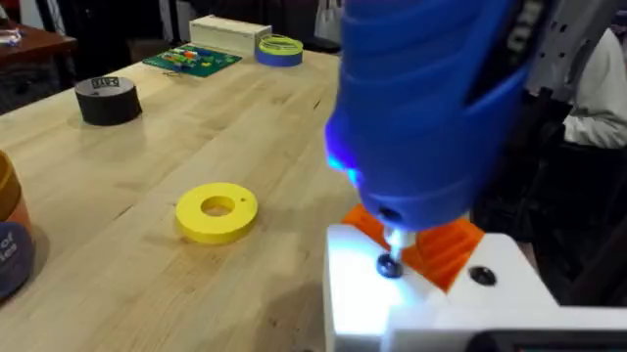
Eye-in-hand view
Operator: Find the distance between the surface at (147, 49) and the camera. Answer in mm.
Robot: approx. 2278 millimeters
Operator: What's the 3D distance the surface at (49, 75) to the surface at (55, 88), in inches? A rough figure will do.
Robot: approx. 11 inches
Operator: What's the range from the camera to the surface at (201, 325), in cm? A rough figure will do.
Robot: approx. 30 centimeters
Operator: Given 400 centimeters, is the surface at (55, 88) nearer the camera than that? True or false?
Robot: true
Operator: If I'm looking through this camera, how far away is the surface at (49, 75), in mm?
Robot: approx. 2747 millimeters
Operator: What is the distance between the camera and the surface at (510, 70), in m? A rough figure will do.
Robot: approx. 0.08 meters
